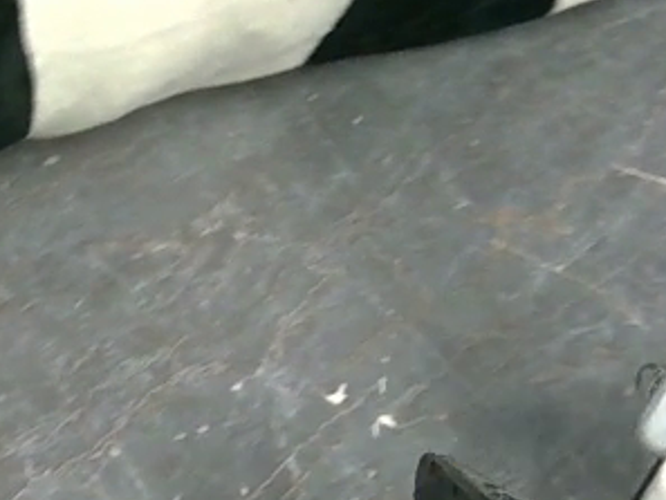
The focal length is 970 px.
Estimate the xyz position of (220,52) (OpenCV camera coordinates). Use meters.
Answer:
(-0.049, -0.083, 0.420)

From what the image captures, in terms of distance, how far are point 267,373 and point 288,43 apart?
5.81 inches

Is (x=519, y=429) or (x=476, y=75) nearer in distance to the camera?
(x=519, y=429)

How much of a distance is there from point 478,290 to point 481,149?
0.274ft

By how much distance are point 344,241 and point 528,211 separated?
10.0cm

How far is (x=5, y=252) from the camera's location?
43.7cm

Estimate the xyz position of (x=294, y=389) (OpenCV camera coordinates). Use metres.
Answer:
(-0.018, 0.064, 0.444)

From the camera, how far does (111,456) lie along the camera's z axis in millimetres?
405

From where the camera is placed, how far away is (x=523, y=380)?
47.9 cm

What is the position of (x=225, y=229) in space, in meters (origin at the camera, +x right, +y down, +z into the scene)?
(-0.053, -0.010, 0.474)

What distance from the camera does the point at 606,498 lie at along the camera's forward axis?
46.1cm

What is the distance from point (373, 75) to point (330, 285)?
0.13 metres

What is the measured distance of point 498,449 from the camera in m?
0.46

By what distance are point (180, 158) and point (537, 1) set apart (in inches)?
7.93

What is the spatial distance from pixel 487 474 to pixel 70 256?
215 millimetres

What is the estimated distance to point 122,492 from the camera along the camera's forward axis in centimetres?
39.9

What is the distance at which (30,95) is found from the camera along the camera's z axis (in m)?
0.37

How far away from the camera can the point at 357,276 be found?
0.48 metres

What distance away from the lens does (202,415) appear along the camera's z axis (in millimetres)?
426
